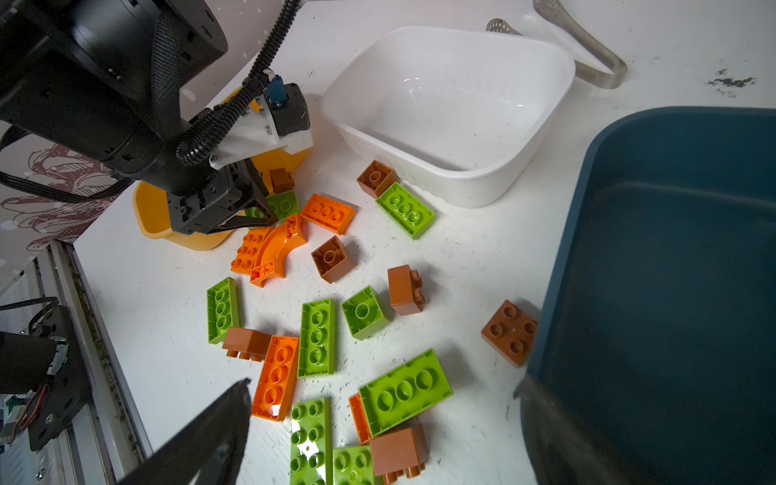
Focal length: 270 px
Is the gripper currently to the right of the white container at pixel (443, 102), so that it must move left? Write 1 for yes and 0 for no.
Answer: 0
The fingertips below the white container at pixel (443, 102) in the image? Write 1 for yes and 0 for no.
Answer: 1.
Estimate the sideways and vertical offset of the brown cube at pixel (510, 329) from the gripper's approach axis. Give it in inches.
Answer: 3.6 in to the right / 2.2 in down.
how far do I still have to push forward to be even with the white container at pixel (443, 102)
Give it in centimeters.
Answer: 32.4 cm.
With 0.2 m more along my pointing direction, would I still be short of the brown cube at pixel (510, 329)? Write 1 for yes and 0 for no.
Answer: 0
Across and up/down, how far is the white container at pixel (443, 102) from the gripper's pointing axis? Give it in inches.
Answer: 3.0 in to the right / 3.0 in up.
